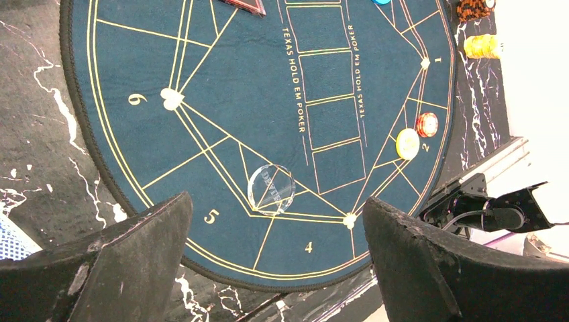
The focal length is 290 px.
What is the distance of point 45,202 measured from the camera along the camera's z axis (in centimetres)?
26.4

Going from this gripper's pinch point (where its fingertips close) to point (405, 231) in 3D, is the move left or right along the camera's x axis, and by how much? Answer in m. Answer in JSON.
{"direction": "right", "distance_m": 0.045}

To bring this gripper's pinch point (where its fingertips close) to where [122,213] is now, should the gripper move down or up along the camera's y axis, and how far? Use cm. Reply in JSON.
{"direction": "down", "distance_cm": 3.3}

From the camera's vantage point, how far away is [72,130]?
269 mm

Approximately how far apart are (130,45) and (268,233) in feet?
0.845

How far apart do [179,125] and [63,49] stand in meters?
0.119

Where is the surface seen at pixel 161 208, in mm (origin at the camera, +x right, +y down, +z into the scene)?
(-48, 18, 117)

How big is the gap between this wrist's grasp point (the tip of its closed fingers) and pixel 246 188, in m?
0.204

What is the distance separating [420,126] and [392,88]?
0.087m

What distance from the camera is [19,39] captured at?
24.7 centimetres

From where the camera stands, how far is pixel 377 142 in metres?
0.446

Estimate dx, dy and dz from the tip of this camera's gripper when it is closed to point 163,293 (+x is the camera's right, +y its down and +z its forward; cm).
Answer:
(-4.4, 3.4, -3.4)

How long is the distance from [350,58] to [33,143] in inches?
14.90

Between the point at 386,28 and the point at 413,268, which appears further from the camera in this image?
the point at 386,28

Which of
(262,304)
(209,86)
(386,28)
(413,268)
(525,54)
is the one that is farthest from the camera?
(525,54)

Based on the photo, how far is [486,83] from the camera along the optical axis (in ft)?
1.911

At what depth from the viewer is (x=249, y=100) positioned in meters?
0.344

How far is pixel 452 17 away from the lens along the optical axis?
0.518 m

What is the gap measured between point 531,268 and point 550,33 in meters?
0.753

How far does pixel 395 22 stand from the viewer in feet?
1.462

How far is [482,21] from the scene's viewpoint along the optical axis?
0.561 meters

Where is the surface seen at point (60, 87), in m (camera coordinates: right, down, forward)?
(-0.201, -0.070, 0.262)

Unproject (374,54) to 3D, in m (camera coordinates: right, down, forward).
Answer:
(0.140, -0.163, 0.428)

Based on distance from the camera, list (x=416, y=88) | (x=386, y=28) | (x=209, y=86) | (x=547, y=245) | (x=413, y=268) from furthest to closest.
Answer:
(x=547, y=245) > (x=416, y=88) > (x=386, y=28) > (x=209, y=86) > (x=413, y=268)

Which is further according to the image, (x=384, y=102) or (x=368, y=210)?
(x=384, y=102)

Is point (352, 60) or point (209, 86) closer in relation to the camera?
point (209, 86)

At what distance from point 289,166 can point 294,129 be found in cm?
4.9
